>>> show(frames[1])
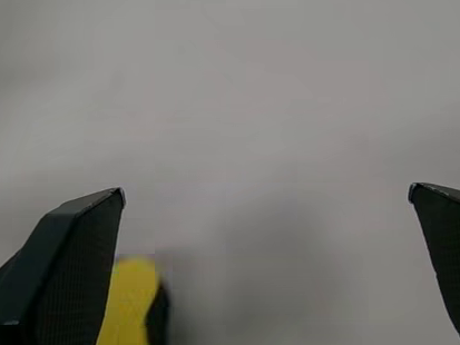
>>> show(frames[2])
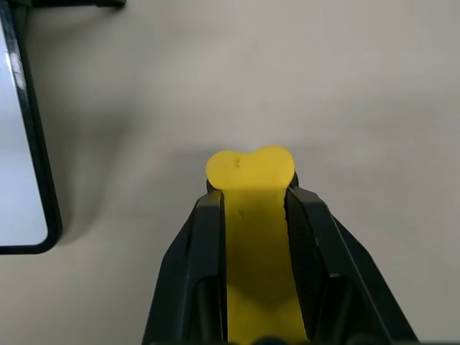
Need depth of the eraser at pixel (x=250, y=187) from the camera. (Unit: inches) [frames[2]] Approx. 3.7 inches.
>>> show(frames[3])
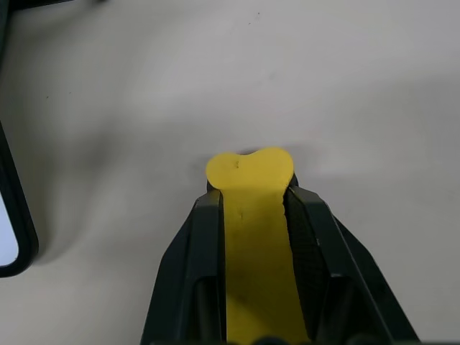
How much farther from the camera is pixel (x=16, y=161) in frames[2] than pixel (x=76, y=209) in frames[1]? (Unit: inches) 1.5 inches.
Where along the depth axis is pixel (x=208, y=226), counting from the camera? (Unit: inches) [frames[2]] Approx. 2.8 inches.
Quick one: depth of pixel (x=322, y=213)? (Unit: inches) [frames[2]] Approx. 2.9 inches.
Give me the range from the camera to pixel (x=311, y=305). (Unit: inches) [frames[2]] Approx. 2.7 inches.
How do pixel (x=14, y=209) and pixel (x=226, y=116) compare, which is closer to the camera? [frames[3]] Pixel (x=14, y=209).
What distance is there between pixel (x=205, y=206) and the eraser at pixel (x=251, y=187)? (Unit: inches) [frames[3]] Approx. 0.8 inches.
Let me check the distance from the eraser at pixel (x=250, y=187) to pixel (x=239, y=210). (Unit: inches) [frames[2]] Approx. 0.3 inches.
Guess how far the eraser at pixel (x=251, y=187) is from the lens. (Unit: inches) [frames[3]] Approx. 3.8 inches.
